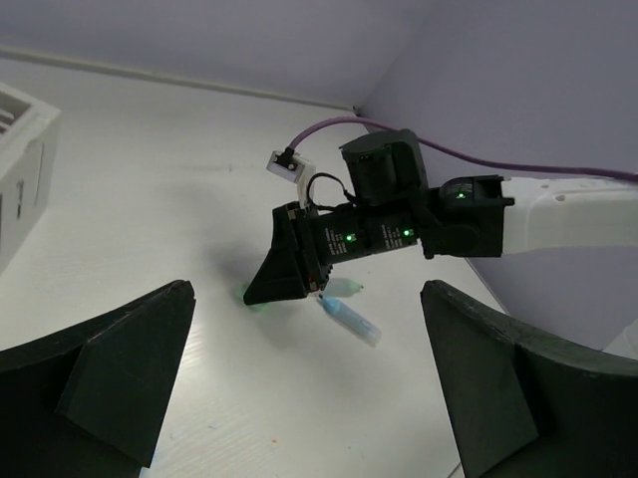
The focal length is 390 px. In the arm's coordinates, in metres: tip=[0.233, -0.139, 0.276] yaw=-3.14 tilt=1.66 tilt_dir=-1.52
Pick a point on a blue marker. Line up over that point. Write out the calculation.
Blue marker: pixel (335, 308)
Where the gripper would land: (147, 466)
Gap right in the picture ≈ 0.178 m
Gap up in the picture ≈ 0.214 m
Picture right, in the arm's axes = (cos(yaw), sin(yaw)) = (cos(-3.14), sin(-3.14)) = (-1.000, -0.002)
Picture up, in the arm's axes = (-sin(yaw), cos(yaw)) = (0.002, -1.000)
Move = gap right · picture right + gap up · picture up = 0.178 · (-1.000, -0.002) + 0.214 · (0.002, -1.000) = (-0.178, -0.214) m
New position = tip + move = (0.233, -0.139) + (-0.178, -0.214) = (0.055, -0.353) m
Length of the move = √((-0.178)² + (-0.214)²) = 0.278 m
Already lined up (within 0.02 m)? 0.278 ≥ 0.02, so no
